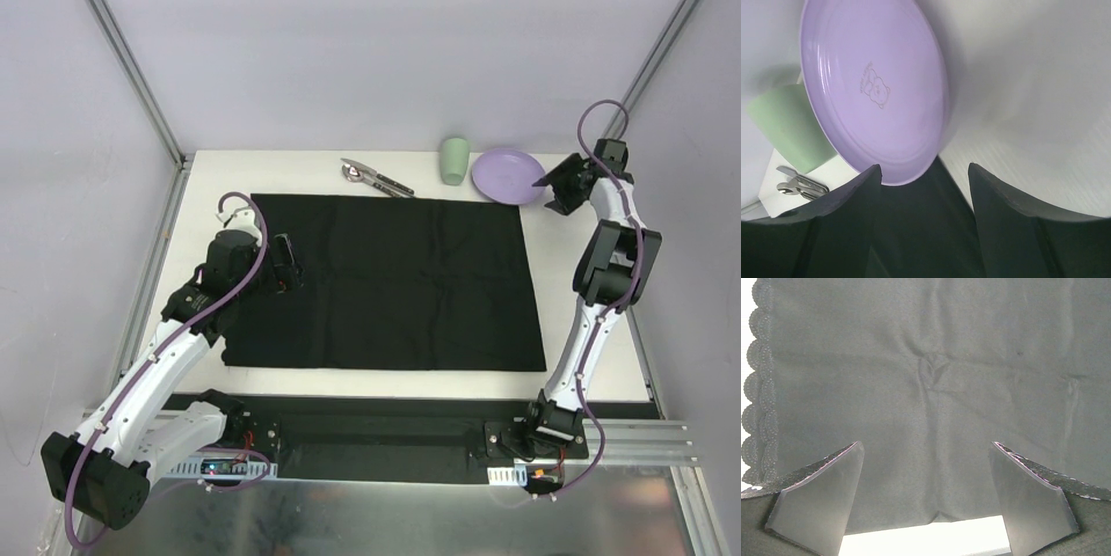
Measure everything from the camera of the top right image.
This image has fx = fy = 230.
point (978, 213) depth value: 0.120 meters
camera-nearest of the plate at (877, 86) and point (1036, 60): point (1036, 60)
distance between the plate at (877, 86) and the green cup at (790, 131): 0.134 meters
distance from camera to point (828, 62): 0.271 meters
